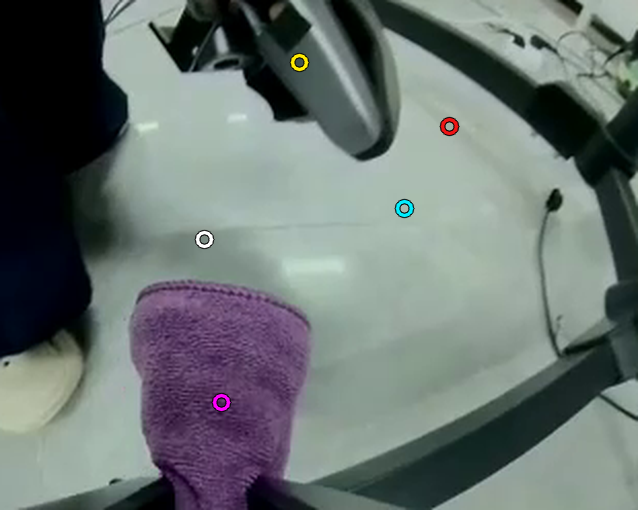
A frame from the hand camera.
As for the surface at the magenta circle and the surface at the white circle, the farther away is the surface at the white circle.
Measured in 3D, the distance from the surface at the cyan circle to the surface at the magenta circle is 33.5 cm.
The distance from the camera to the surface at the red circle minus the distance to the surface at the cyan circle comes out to 10.9 cm.
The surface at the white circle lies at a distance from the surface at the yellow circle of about 22.1 cm.
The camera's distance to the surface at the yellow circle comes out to 13.7 cm.
